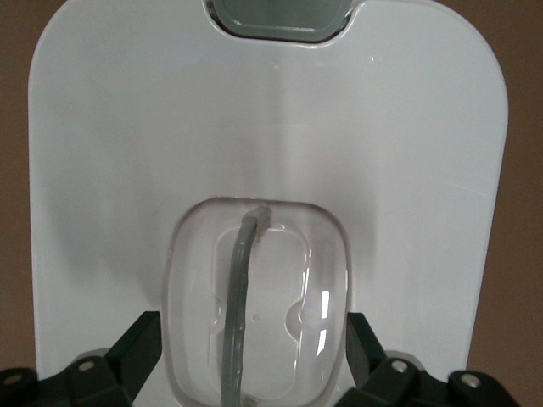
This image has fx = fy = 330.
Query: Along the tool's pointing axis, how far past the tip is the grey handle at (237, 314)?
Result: 5 mm.
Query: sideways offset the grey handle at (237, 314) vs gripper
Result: Left 8 mm.
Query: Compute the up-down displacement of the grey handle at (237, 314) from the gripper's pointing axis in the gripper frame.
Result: Up 7 mm.
